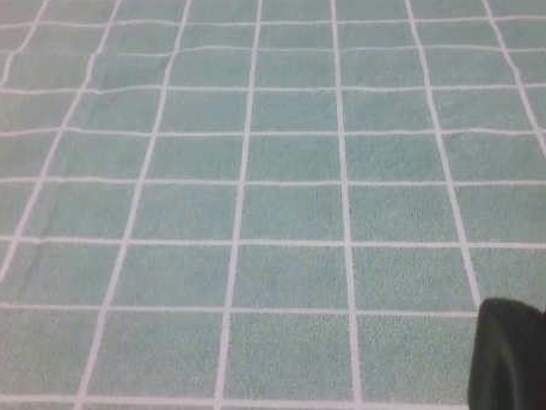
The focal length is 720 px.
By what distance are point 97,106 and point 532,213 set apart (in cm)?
21.6

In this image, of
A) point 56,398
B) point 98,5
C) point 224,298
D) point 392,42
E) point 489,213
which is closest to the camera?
point 56,398

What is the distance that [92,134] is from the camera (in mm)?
353

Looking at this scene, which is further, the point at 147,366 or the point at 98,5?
the point at 98,5

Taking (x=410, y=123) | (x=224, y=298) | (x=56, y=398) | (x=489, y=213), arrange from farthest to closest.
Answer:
(x=410, y=123) → (x=489, y=213) → (x=224, y=298) → (x=56, y=398)

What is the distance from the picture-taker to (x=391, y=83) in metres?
0.378

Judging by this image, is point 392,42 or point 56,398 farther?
point 392,42

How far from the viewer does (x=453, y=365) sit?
24.9cm

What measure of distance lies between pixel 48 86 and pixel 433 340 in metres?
0.246

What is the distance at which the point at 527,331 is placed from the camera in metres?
0.099

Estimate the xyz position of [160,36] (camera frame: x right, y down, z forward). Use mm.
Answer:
(-66, -99, 423)

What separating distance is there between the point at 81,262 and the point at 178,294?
4.5cm

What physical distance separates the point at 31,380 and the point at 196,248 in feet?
0.266

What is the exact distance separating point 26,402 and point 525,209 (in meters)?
0.208

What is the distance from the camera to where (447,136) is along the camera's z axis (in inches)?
13.48

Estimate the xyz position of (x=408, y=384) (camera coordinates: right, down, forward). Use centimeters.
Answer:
(4.5, 6.0, 24.4)

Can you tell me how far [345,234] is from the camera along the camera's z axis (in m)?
0.297

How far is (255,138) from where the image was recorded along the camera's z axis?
348 millimetres

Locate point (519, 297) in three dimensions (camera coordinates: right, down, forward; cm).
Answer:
(9.1, 3.4, 27.0)

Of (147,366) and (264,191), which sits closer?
(147,366)

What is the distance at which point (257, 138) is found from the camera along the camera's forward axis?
13.68 inches

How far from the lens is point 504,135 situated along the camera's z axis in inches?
13.45
